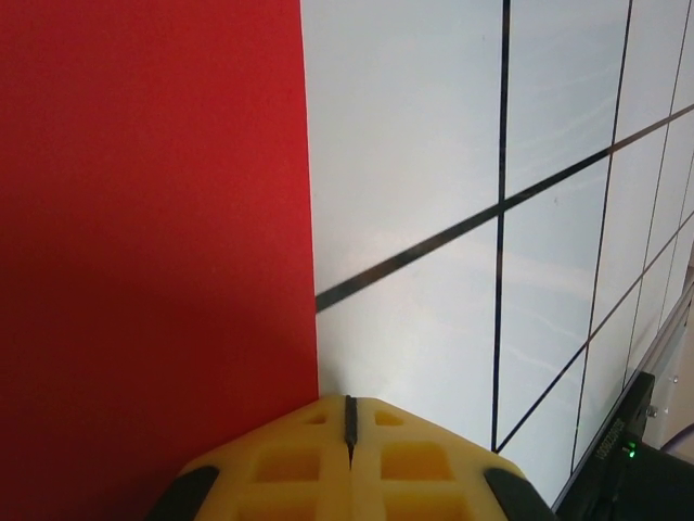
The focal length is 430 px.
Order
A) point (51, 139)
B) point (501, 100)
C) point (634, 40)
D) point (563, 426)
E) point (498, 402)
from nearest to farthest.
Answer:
point (51, 139), point (501, 100), point (498, 402), point (634, 40), point (563, 426)

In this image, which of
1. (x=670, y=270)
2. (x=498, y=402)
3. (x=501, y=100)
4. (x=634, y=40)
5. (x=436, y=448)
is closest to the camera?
(x=436, y=448)

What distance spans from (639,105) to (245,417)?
0.229 meters

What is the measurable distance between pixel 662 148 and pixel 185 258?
0.292 meters

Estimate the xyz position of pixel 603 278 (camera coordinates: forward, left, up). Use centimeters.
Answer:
(22.3, -13.6, -0.8)

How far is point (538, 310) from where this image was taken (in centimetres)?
16.7

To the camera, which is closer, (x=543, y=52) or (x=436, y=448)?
(x=436, y=448)

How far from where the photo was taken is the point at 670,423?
551mm

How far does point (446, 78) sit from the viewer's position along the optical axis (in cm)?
9.8

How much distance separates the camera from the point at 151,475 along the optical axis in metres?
0.065

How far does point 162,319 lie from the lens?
6.1cm

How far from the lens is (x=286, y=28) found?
64 mm

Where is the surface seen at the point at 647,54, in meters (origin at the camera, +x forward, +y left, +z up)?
(0.196, -0.140, 0.096)

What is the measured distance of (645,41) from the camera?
0.624 ft

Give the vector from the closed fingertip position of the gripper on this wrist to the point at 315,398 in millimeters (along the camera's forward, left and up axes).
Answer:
(-9, 7, 7)

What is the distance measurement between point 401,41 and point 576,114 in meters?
0.099

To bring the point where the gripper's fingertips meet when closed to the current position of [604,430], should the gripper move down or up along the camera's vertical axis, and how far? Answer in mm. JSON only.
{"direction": "down", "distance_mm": 87}

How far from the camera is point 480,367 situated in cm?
14.2

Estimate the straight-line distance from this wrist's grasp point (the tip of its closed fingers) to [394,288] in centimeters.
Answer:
3.1

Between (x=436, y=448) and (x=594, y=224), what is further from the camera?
(x=594, y=224)

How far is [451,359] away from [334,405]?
5.4 cm

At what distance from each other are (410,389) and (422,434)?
42 mm

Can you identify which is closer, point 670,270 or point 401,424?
point 401,424

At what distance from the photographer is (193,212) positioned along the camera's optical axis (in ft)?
0.199

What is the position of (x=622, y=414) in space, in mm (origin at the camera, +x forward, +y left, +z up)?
(323, -211, -115)

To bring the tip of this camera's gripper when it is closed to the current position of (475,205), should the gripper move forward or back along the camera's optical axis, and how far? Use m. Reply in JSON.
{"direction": "forward", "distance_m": 0.024}

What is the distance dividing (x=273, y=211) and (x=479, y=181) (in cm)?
7.0
